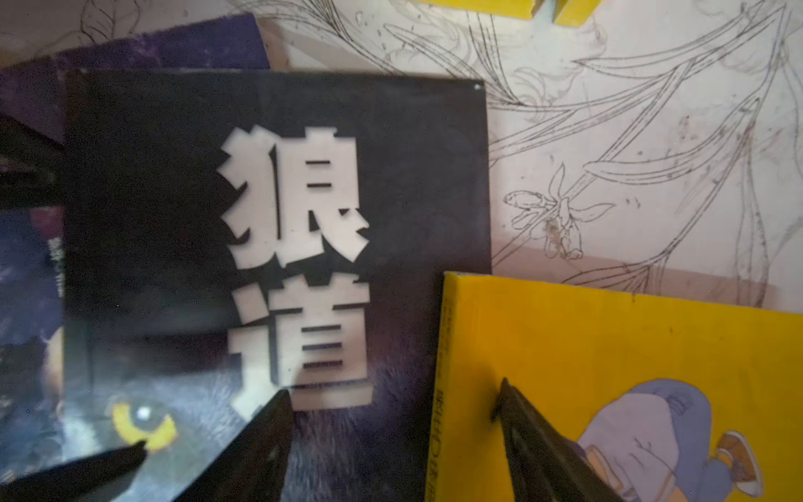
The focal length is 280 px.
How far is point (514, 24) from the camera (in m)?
0.128
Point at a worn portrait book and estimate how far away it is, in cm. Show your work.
Location: (277, 210)
Edges: (66, 284), (441, 287)
Size in pixels = √((441 − 66)² + (287 − 284)²) = 375 px
Actual size ≈ 12.1 cm
Depth = focal length × actual size / size in pixels = 280 × 12.1 / 375 = 9.0 cm
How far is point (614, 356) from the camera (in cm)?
10.2
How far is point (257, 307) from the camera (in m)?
0.096
